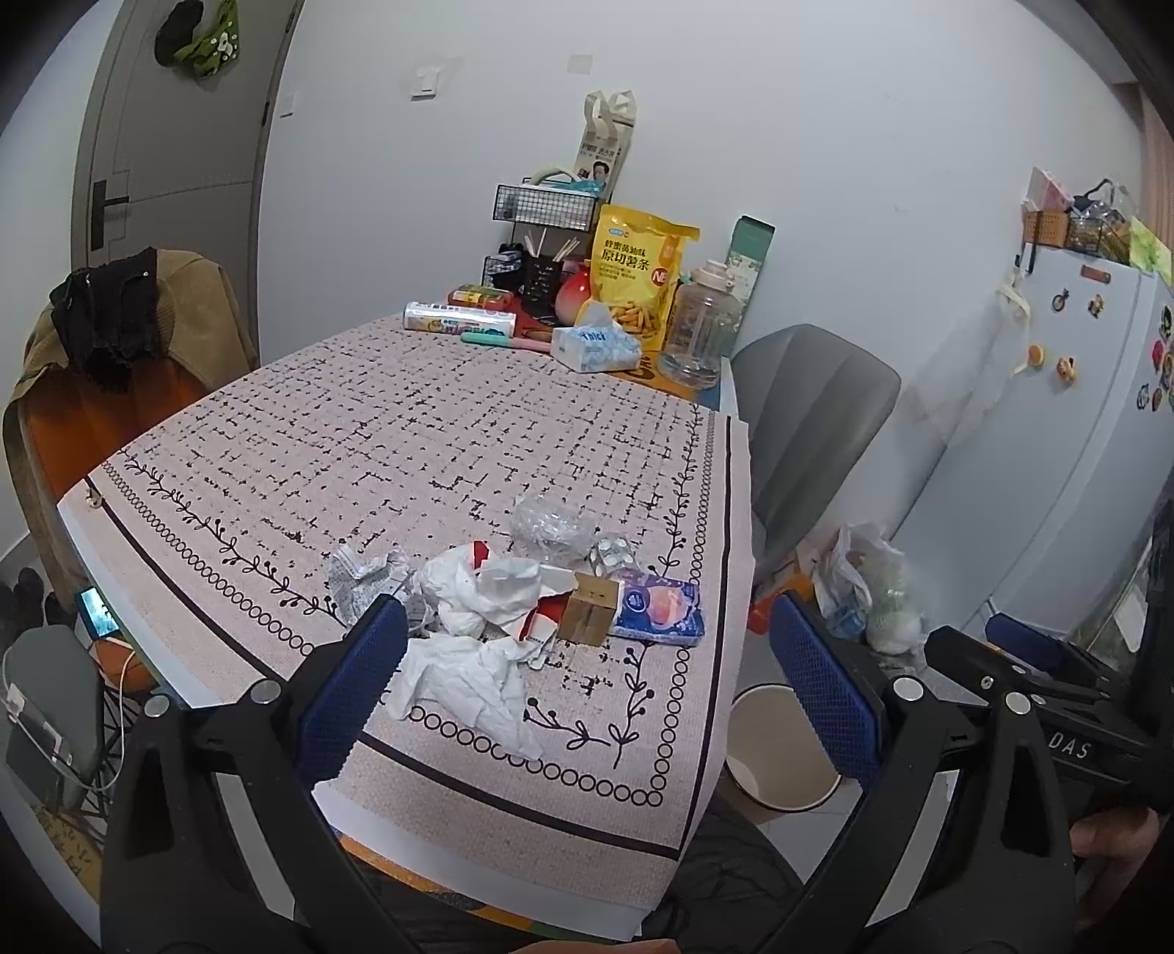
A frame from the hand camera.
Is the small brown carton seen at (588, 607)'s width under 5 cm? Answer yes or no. Yes
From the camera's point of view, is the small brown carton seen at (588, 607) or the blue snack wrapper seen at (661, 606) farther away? The blue snack wrapper, by depth.
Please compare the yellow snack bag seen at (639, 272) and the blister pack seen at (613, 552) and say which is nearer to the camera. Looks like the blister pack.
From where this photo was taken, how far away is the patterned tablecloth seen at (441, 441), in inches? It's roughly 19.0 in from the lens.
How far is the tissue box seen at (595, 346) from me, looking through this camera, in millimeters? Approximately 719 mm.
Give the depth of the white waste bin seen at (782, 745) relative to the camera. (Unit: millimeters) 687 mm.
